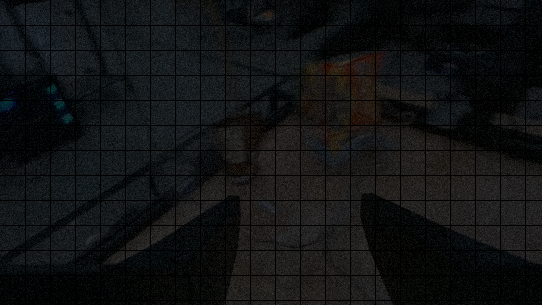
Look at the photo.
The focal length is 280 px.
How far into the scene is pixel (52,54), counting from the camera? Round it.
Roughly 9 ft.

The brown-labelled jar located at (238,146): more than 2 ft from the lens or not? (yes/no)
No.

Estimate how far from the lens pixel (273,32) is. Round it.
Roughly 14 ft.

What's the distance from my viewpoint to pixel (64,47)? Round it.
Roughly 10 ft.

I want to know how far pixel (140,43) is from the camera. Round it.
Roughly 13 ft.

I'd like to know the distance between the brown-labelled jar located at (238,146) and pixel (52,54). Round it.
Roughly 12 ft.

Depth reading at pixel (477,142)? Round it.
Roughly 2 ft.

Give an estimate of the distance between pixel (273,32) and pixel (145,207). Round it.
Roughly 14 ft.

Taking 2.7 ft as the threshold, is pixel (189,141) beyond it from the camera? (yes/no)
No.

